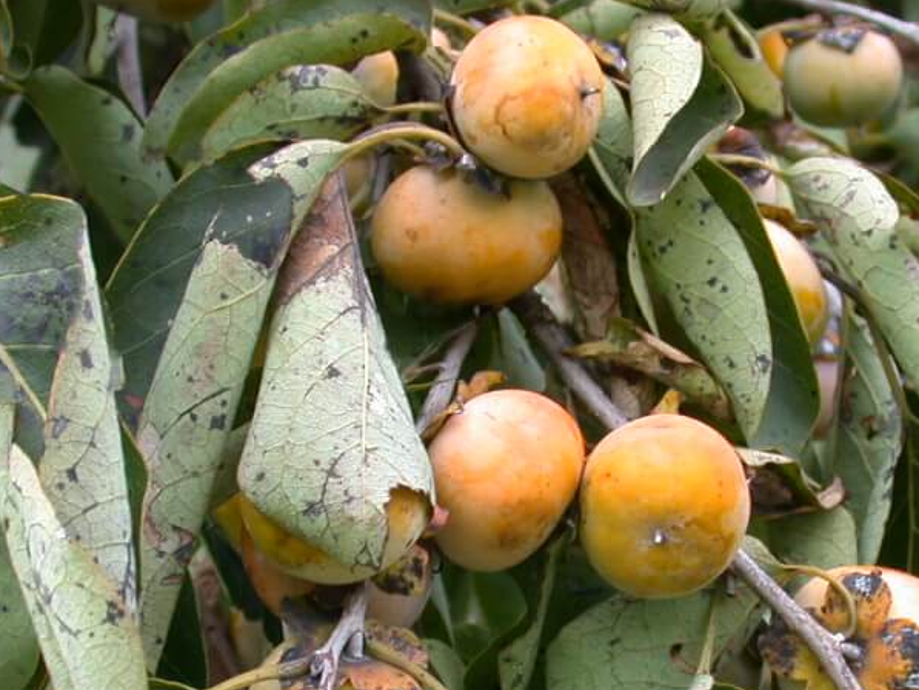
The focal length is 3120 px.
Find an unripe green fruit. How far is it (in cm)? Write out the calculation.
Pixel: (842, 77)
Edges: (785, 87), (901, 68)
Span in pixels = √((901 − 785)² + (87 − 68)²) = 118 px
Real span ≈ 3.4 cm
Distance from the camera = focal length × real span / span in pixels = 3120 × 3.4 / 118 = 89.9 cm
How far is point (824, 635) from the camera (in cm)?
66.3
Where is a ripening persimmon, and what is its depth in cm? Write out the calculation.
Pixel: (310, 555)
Edges: (231, 539), (419, 539)
Span in pixels = 419 − 231 = 188 px
Real span ≈ 3.8 cm
Distance from the camera = focal length × real span / span in pixels = 3120 × 3.8 / 188 = 63.1 cm
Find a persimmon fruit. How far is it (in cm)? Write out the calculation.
Pixel: (662, 505)
Edges: (639, 596), (685, 418)
Span in pixels = √((685 − 639)² + (596 − 418)²) = 184 px
Real span ≈ 3.8 cm
Distance from the camera = focal length × real span / span in pixels = 3120 × 3.8 / 184 = 64.4 cm
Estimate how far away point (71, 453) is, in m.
0.588
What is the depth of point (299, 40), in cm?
70.2
